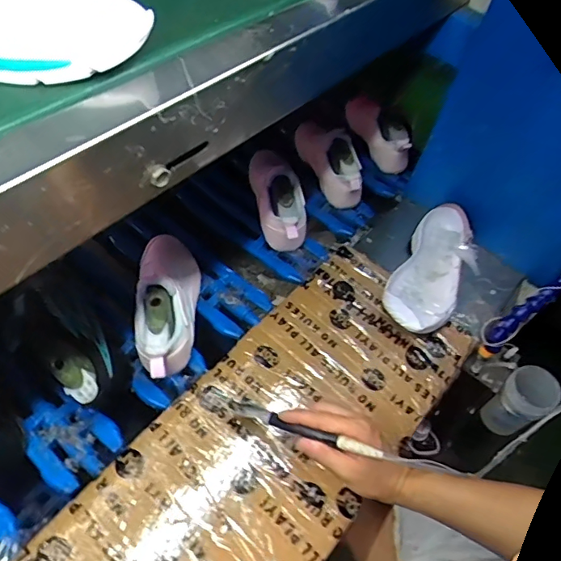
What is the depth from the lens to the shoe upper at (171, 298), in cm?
66.8
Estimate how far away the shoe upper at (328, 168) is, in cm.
89.4
